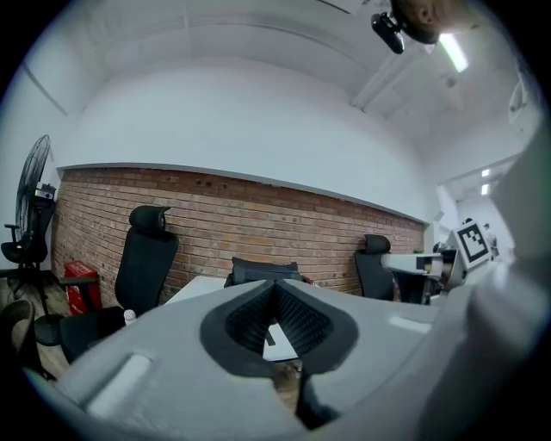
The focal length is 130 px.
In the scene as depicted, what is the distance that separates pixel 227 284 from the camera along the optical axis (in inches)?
18.04

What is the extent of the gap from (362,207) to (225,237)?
1.27 meters

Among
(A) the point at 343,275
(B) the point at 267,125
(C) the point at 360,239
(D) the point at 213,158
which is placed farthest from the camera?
(C) the point at 360,239

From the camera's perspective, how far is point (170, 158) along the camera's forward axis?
0.66 metres

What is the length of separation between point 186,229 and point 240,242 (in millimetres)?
380

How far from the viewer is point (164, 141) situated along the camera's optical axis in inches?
25.80

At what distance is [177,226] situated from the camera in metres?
0.76

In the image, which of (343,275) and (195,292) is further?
(343,275)

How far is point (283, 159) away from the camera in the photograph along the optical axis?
83.2cm

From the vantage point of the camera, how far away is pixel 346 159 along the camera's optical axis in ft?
3.19

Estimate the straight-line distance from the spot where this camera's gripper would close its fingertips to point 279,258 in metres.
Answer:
0.81

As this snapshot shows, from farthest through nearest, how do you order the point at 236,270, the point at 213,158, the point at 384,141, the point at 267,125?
the point at 384,141
the point at 267,125
the point at 213,158
the point at 236,270

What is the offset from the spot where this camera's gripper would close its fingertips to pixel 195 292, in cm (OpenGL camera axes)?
(-40.0, -30.5, -41.5)

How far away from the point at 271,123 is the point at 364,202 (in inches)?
39.98

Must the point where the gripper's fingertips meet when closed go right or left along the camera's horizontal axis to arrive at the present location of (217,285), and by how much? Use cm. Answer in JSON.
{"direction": "left", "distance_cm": 34.1}

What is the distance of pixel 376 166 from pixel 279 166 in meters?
1.05

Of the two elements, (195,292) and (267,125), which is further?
(267,125)

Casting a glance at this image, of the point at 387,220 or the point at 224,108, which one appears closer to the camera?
the point at 224,108

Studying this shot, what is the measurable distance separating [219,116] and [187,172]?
1.557ft

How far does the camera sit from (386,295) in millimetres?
850

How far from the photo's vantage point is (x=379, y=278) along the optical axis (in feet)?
2.94

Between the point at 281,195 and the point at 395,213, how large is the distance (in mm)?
1356

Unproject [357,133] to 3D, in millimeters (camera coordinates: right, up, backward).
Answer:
(859, 891, -1082)

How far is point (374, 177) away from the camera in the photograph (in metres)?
1.04

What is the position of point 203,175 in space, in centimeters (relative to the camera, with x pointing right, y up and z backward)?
(-51.8, 31.6, -84.3)

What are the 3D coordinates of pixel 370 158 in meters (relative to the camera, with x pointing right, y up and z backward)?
(0.954, 0.604, -1.066)

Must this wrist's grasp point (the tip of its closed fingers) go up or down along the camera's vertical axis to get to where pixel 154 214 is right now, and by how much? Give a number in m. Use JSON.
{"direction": "up", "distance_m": 0.079}
